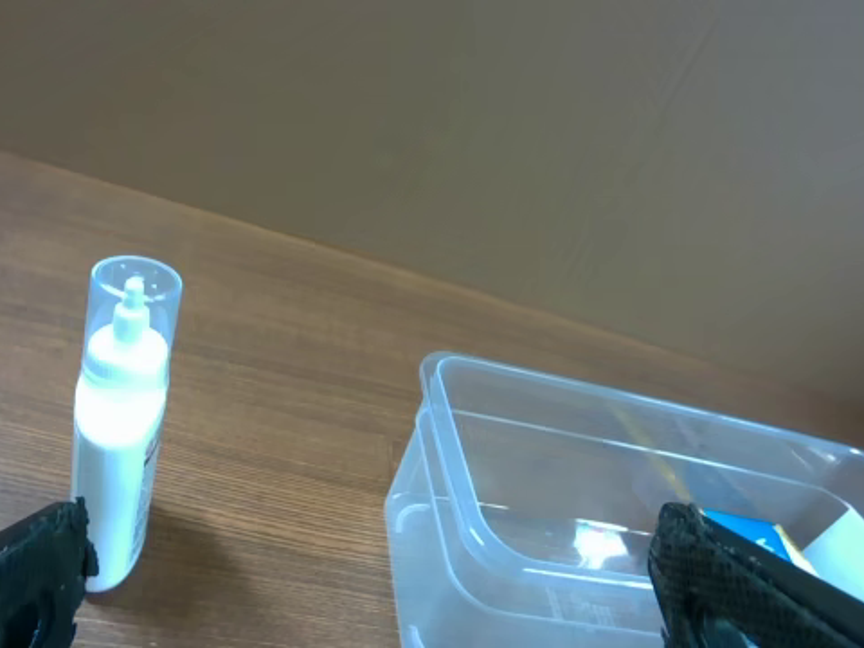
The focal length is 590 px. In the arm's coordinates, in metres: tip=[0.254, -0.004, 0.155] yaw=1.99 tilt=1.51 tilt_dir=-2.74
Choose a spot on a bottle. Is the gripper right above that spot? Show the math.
Bottle: at (134, 290)
Spot straight below the gripper: below the picture
Error right in the picture: about -0.073 m
Error up in the picture: about 0.112 m
Picture right, in the arm's axes = (cos(yaw), sin(yaw)) = (cos(1.99), sin(1.99)) = (-0.407, 0.913)
Picture up, in the arm's axes = (-sin(yaw), cos(yaw)) = (-0.913, -0.407)
Move = error right * picture right + error up * picture up = -0.073 * (-0.407, 0.913) + 0.112 * (-0.913, -0.407) = (-0.073, -0.112) m
New position = tip + move = (0.254, -0.004) + (-0.073, -0.112) = (0.181, -0.116) m
Length of the move = sqrt((-0.073)^2 + (-0.112)^2) = 0.134 m
Lined up (within 0.02 m)? 0.134 >= 0.02, so no
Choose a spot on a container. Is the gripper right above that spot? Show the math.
Container: at (549, 458)
Spot straight below the gripper: below the picture
Error right in the picture: about 0.150 m
Error up in the picture: about 0.195 m
Picture right, in the arm's axes = (cos(yaw), sin(yaw)) = (cos(1.99), sin(1.99)) = (-0.407, 0.913)
Picture up, in the arm's axes = (-sin(yaw), cos(yaw)) = (-0.913, -0.407)
Move = error right * picture right + error up * picture up = 0.150 * (-0.407, 0.913) + 0.195 * (-0.913, -0.407) = (-0.239, 0.058) m
New position = tip + move = (0.254, -0.004) + (-0.239, 0.058) = (0.015, 0.054) m
Length of the move = sqrt((-0.239)^2 + 0.058^2) = 0.246 m
Lined up (within 0.02 m)? 0.246 >= 0.02, so no
